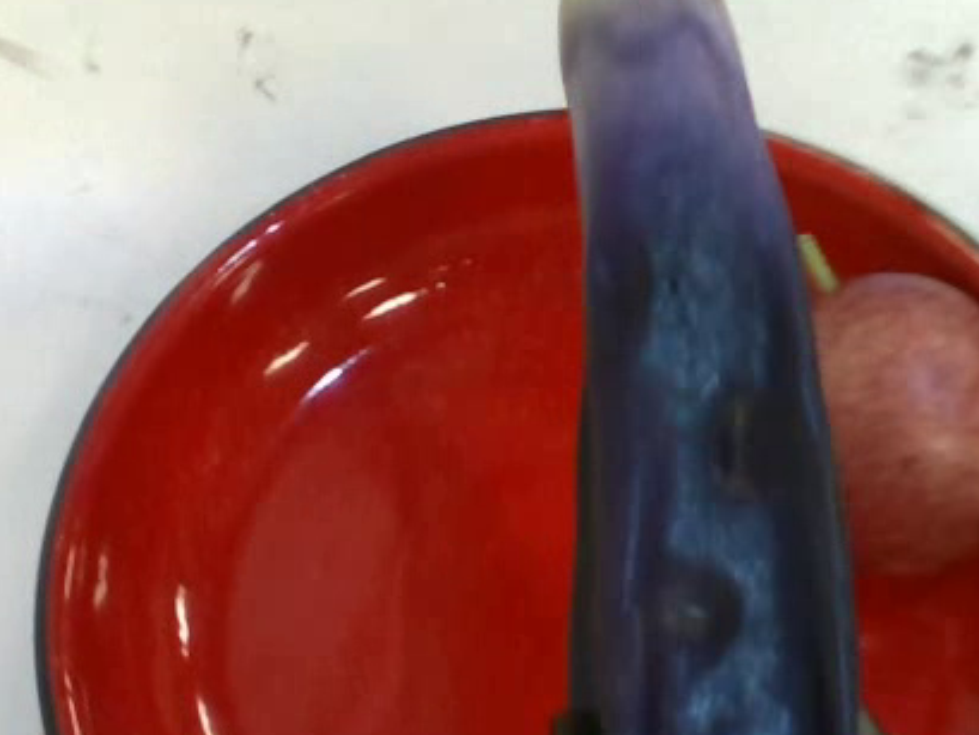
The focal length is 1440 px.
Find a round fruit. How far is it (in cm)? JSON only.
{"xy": [927, 424], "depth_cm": 29.8}
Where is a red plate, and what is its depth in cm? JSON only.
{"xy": [331, 590], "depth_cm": 35.4}
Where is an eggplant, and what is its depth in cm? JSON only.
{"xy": [712, 568], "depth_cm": 15.6}
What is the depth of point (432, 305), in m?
0.374
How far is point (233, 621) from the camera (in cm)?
35.2
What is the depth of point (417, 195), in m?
0.360
